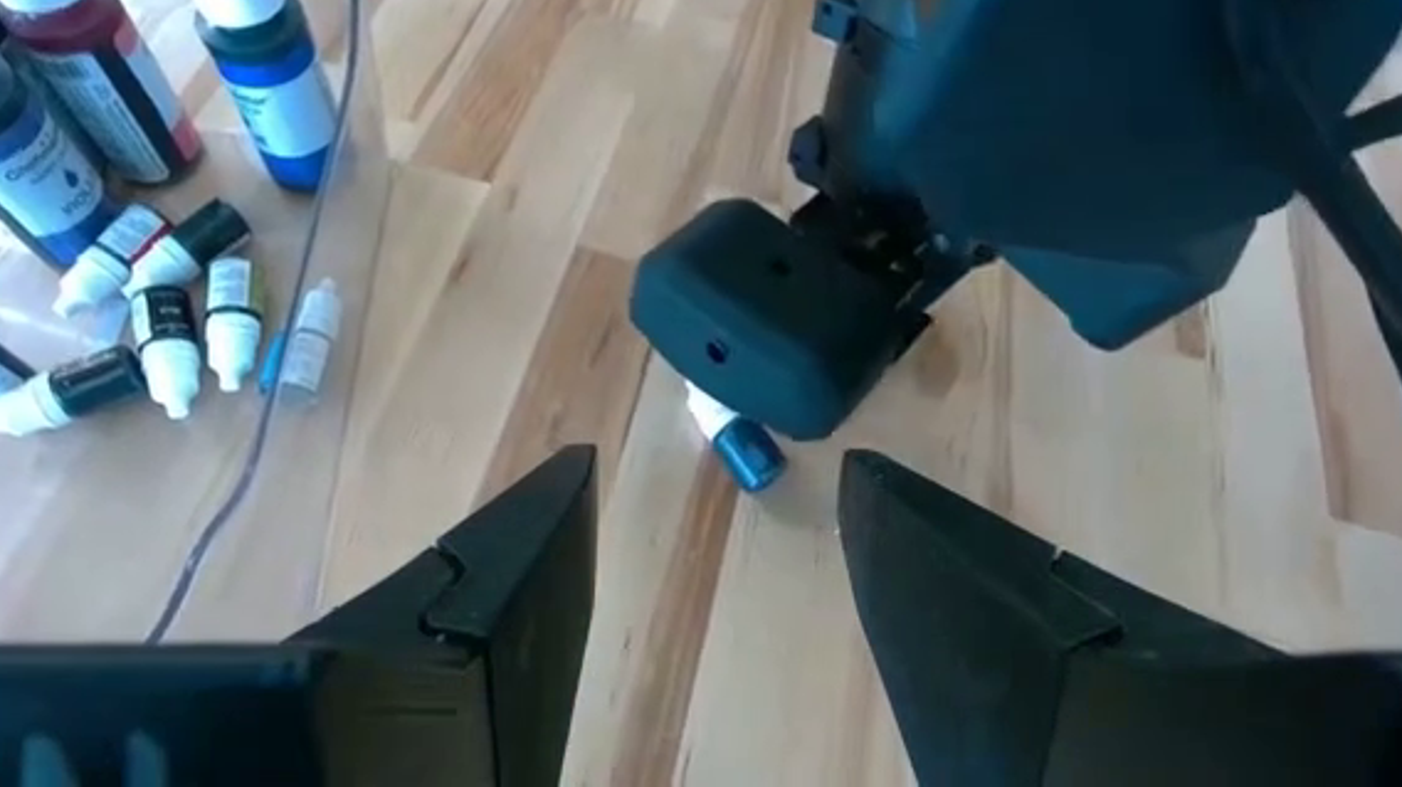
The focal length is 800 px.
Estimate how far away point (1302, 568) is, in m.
0.293
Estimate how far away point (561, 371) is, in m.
0.306
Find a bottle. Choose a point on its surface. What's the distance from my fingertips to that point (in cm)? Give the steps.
Where the fingertips would meet: at (734, 489), depth ≈ 11.0 cm
Bottle: at (65, 13), depth ≈ 25.7 cm
Ahead = object depth − fingertip depth = 25.7 − 11.0 = 14.7 cm
Right of the fingertips ≈ -20.4 cm
Down from the fingertips ≈ -12.9 cm
Total distance = √(ahead² + right² + down²) = √(14.7² + (-20.4)² + (-12.9)²) = 28.3 cm
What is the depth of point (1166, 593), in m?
0.285
